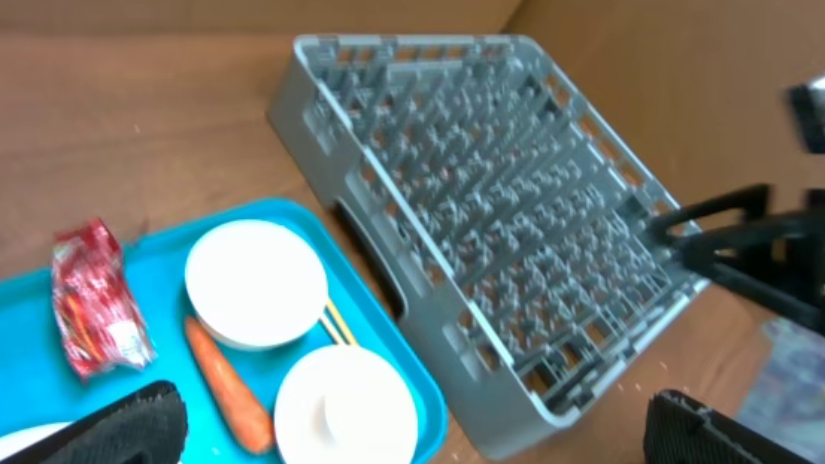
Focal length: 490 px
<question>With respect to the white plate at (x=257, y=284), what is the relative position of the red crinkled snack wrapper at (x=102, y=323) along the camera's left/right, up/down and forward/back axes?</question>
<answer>10.8 centimetres left, 2.6 centimetres down and 4.7 centimetres back</answer>
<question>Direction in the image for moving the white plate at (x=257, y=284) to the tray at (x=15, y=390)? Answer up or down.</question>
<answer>down</answer>
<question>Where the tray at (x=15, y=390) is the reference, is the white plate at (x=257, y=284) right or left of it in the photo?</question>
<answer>right</answer>
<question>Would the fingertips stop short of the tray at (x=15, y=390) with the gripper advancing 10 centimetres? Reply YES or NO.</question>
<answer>YES</answer>
